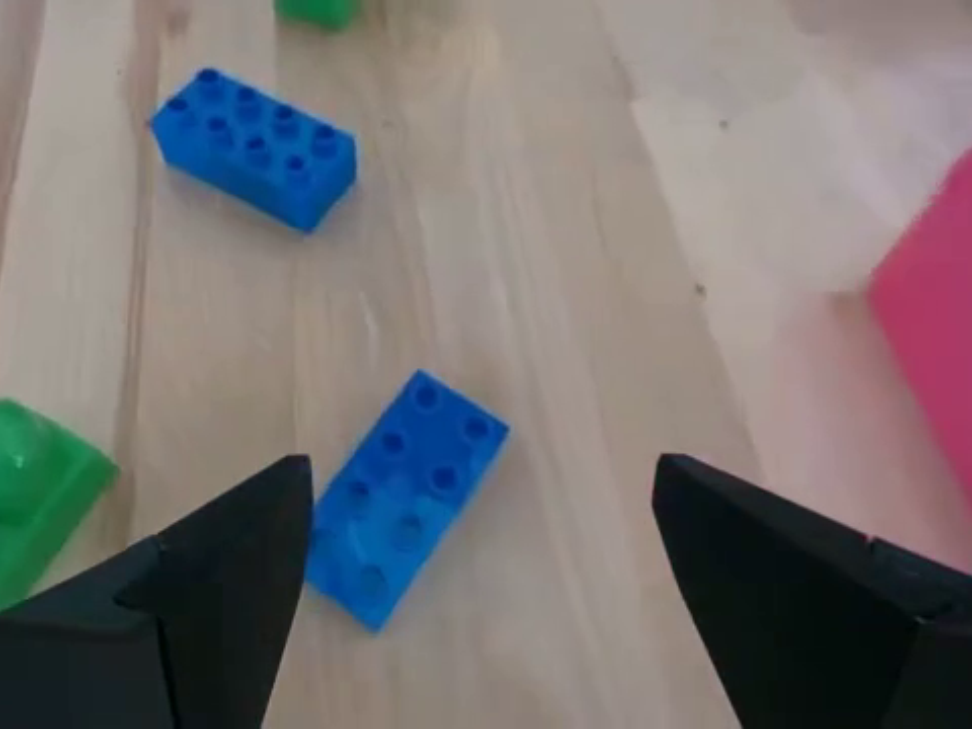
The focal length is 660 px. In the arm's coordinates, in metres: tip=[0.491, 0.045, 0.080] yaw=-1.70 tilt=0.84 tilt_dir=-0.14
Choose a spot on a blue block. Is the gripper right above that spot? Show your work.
Blue block: at (408, 497)
Going straight down, the gripper lands at: (455, 569)
Gap right in the picture ≈ -0.013 m
Gap up in the picture ≈ 0.013 m
Picture right, in the arm's axes = (cos(yaw), sin(yaw)) = (cos(-1.70), sin(-1.70)) = (-0.129, -0.992)
Picture up, in the arm's axes = (-sin(yaw), cos(yaw)) = (0.992, -0.129)
Move = gap right × picture right + gap up × picture up = -0.013 × (-0.129, -0.992) + 0.013 × (0.992, -0.129) = (0.015, 0.011) m
Goal = tip + move = (0.491, 0.045) + (0.015, 0.011) = (0.506, 0.056) m
Distance to move = √(0.015² + 0.011²) = 0.019 m
Lined up (within 0.02 m)? 0.019 < 0.02, so yes
